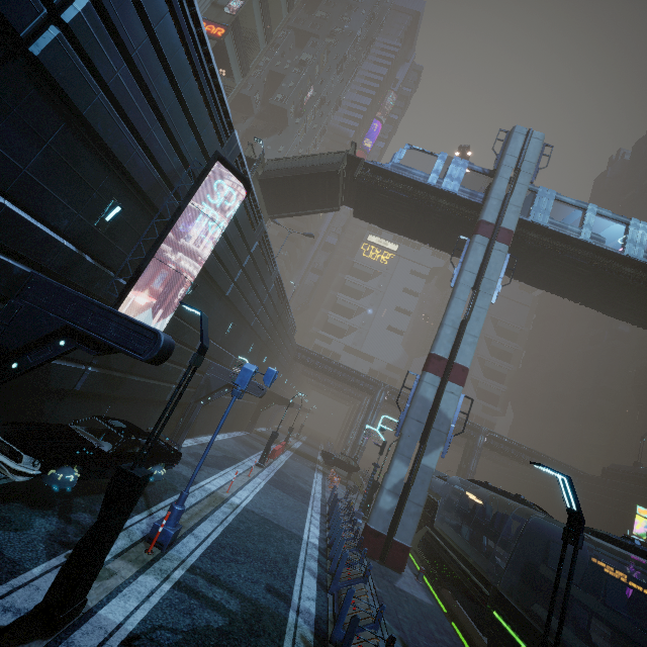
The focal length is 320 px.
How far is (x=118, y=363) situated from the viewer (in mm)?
11367

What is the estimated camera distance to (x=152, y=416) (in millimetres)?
15570

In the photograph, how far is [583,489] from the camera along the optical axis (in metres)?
39.3

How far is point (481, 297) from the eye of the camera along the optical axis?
18250mm

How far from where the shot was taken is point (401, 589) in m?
13.0

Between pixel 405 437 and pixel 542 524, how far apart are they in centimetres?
625

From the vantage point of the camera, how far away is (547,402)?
2803 inches

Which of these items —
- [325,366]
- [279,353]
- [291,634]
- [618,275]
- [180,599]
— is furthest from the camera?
[325,366]

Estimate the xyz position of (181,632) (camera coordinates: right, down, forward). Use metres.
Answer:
(-2.75, 5.97, 6.26)

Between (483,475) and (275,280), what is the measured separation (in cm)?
5989

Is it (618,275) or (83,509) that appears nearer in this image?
(83,509)

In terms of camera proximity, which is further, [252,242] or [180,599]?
[252,242]

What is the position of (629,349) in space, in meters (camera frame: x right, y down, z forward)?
(56.87, 4.79, 60.16)

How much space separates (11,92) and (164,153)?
149 inches

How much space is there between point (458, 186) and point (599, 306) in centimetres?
1386

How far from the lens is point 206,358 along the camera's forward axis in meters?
18.3

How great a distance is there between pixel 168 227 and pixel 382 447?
57.8 ft

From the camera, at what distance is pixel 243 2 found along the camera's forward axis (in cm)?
3275

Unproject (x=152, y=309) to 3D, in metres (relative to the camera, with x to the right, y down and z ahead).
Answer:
(-6.30, -0.50, 11.89)

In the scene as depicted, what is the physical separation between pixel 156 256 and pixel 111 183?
3080 mm

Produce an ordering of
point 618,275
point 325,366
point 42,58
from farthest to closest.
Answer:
point 325,366 → point 618,275 → point 42,58

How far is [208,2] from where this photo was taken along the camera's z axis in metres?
32.4

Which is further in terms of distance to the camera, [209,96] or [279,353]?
[279,353]
